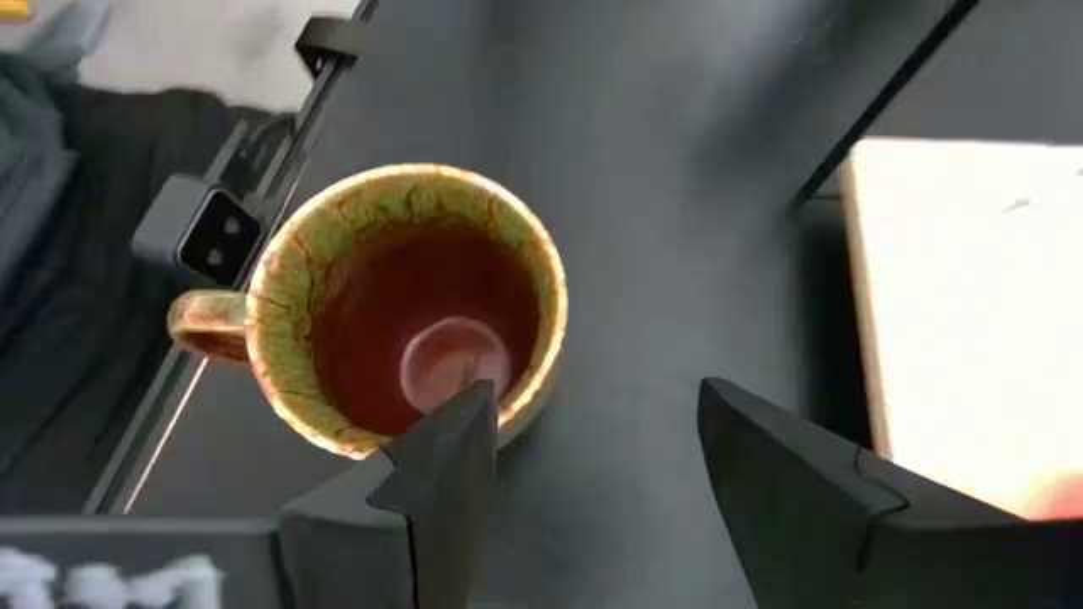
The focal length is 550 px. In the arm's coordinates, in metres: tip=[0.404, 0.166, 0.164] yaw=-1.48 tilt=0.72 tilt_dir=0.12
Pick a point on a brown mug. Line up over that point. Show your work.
Brown mug: at (403, 312)
Where the gripper would land: (577, 465)
Gap right in the picture: about -0.080 m
Gap up in the picture: about 0.067 m
Picture right, in the arm's axes = (cos(yaw), sin(yaw)) = (cos(-1.48), sin(-1.48)) = (0.091, -0.996)
Picture up, in the arm's axes = (-sin(yaw), cos(yaw)) = (0.996, 0.091)
Move = gap right * picture right + gap up * picture up = -0.080 * (0.091, -0.996) + 0.067 * (0.996, 0.091) = (0.059, 0.086) m
Goal = tip + move = (0.404, 0.166) + (0.059, 0.086) = (0.463, 0.252) m
Distance to move = sqrt(0.059^2 + 0.086^2) = 0.104 m
Lined up before moving (within 0.02 m)? 0.104 >= 0.02, so no
